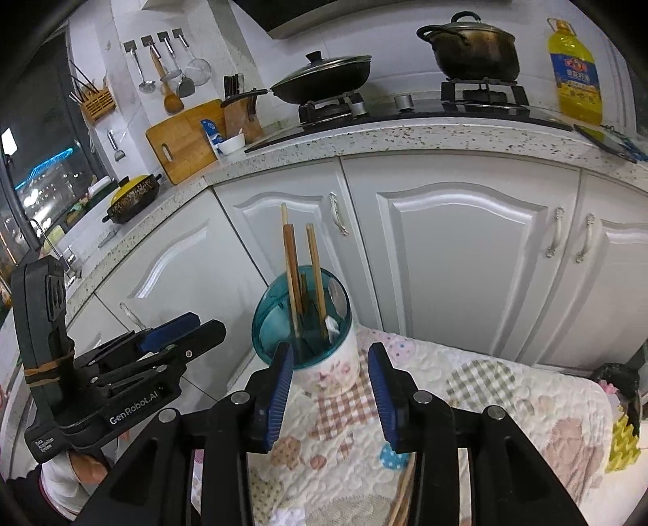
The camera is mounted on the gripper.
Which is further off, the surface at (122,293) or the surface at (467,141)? The surface at (122,293).
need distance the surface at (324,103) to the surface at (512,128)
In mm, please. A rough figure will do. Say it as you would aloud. Five hundred eighty-three millimetres.
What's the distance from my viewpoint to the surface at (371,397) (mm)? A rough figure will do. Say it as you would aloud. Three hundred four millimetres.
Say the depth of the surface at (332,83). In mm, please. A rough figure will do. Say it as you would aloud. Five hundred four millimetres.
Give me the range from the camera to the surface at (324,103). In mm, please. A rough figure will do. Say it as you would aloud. Six hundred twelve millimetres.
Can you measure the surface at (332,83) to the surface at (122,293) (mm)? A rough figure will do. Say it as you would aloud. Seven hundred eighty-eight millimetres.
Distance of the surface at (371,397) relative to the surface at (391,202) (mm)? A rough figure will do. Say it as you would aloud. Three hundred fifty millimetres.
